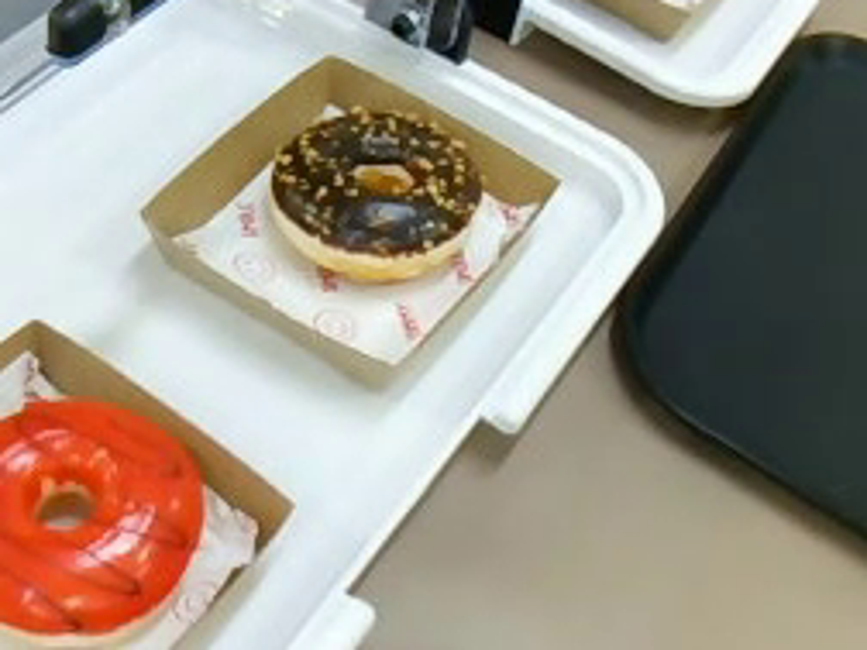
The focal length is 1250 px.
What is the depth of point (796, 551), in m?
0.50
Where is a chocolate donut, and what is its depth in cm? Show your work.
Pixel: (373, 187)
Endpoints: (273, 196), (479, 196)
Apparent size = 479 − 273 = 206 px
Real size ≈ 9.2 cm
Depth = focal length × real size ÷ apparent size = 1250 × 9.2 ÷ 206 = 55.8 cm
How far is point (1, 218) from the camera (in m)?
0.54
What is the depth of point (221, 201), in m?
0.55
